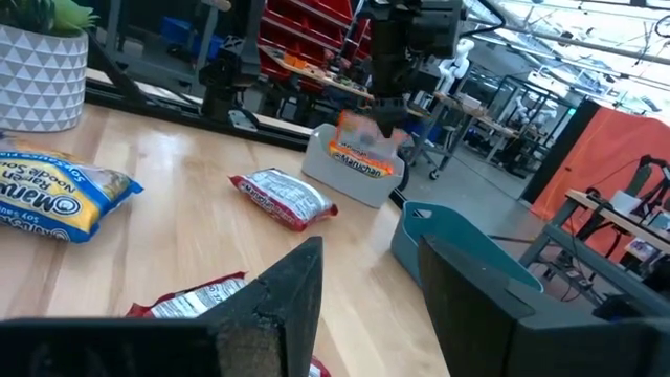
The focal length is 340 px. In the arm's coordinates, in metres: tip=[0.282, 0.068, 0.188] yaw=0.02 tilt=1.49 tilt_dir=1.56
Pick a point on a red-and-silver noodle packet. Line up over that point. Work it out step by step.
Red-and-silver noodle packet: at (184, 304)
Where the gripper would land: below the image
Error right in the image ~ -0.076 m
Error up in the image ~ 0.111 m
Image right, in the arm's axes = (cos(yaw), sin(yaw)) = (cos(0.02), sin(0.02)) = (1.000, 0.020)
Image up, in the arm's axes = (-sin(yaw), cos(yaw)) = (-0.020, 1.000)
Move = error right * image right + error up * image up = -0.076 * (1.000, 0.020) + 0.111 * (-0.020, 1.000) = (-0.078, 0.109) m
Target = tip + move = (0.282, 0.068) + (-0.078, 0.109) = (0.204, 0.177) m
Length of the move = sqrt((-0.078)**2 + 0.109**2) = 0.134 m
Already lined up (within 0.02 m)? 0.134 >= 0.02, so no
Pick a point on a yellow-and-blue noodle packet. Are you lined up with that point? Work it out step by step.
Yellow-and-blue noodle packet: at (59, 193)
Where the gripper would land: below the image
Error right in the image ~ -0.219 m
Error up in the image ~ 0.179 m
Image right, in the arm's axes = (cos(yaw), sin(yaw)) = (cos(0.02), sin(0.02)) = (1.000, 0.020)
Image up, in the arm's axes = (-sin(yaw), cos(yaw)) = (-0.020, 1.000)
Move = error right * image right + error up * image up = -0.219 * (1.000, 0.020) + 0.179 * (-0.020, 1.000) = (-0.223, 0.175) m
Target = tip + move = (0.282, 0.068) + (-0.223, 0.175) = (0.059, 0.243) m
Length of the move = sqrt((-0.223)**2 + 0.175**2) = 0.283 m
Lined up (within 0.02 m)? 0.283 >= 0.02, so no
